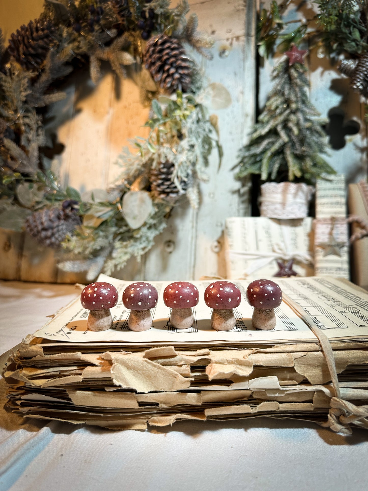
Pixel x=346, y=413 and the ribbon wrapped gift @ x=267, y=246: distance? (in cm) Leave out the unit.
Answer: 31.3
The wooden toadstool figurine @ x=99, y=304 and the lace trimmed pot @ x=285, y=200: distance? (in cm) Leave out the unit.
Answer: 36.4
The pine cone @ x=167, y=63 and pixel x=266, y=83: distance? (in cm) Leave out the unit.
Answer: 19.1
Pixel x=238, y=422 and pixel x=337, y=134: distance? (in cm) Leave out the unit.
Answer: 52.1
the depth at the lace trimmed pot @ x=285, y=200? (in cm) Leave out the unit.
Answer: 58.3
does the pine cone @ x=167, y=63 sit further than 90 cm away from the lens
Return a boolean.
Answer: False
